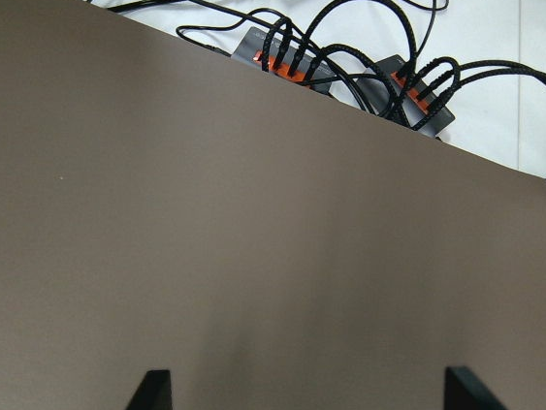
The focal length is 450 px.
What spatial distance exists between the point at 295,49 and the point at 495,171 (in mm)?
210

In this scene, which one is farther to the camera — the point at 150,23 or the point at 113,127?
the point at 150,23

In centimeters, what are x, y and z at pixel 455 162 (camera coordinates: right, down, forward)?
(15.0, -3.5, 37.3)

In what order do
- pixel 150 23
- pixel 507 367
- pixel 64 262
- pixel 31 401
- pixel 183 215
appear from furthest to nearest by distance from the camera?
pixel 150 23, pixel 507 367, pixel 183 215, pixel 64 262, pixel 31 401

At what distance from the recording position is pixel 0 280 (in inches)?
9.70

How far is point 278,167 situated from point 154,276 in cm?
11.7

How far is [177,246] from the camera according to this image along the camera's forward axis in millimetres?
283

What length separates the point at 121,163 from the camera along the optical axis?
0.959ft

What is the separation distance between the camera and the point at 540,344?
330 millimetres

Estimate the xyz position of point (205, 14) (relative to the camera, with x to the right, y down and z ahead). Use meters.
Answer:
(-0.066, -0.187, 0.443)

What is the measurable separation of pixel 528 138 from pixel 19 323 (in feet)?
1.750

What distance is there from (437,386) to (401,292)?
0.064 metres

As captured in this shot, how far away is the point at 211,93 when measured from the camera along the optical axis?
0.331 metres

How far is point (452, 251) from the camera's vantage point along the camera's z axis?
0.342 m

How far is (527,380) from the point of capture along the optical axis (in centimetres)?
31.5

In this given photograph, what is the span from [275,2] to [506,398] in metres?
0.422

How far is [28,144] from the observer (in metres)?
0.279

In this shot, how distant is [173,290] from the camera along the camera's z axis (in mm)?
272

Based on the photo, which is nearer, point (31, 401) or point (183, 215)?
point (31, 401)

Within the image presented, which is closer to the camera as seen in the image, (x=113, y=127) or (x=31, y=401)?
(x=31, y=401)

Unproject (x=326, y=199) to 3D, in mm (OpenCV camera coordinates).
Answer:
(39, -4, 327)

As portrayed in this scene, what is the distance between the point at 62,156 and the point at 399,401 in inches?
10.31

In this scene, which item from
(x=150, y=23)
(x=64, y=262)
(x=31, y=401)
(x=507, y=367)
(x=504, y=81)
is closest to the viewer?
(x=31, y=401)
